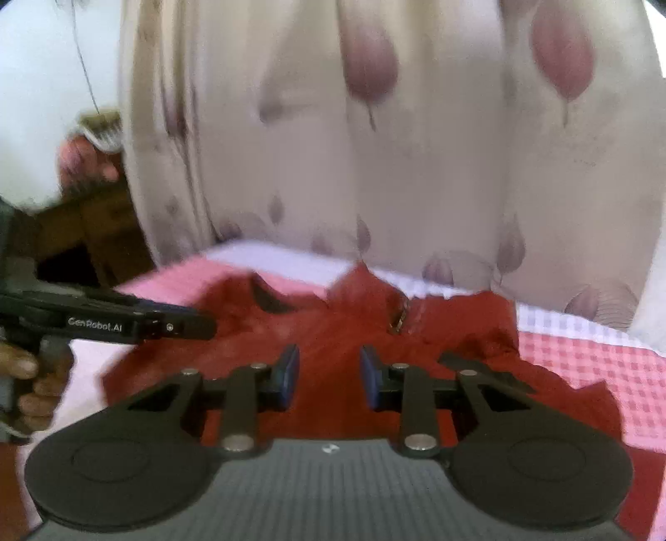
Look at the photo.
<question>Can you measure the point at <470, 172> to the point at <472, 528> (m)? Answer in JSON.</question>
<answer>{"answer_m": 0.436}</answer>
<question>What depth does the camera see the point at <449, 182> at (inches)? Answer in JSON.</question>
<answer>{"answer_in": 16.1}</answer>
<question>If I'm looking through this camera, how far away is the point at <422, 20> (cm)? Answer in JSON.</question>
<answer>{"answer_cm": 29.7}</answer>
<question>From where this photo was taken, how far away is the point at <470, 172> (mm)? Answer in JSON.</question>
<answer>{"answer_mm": 387}</answer>
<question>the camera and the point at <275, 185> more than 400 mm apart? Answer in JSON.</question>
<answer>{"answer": true}</answer>
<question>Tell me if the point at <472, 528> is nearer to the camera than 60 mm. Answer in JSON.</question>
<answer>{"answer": true}</answer>
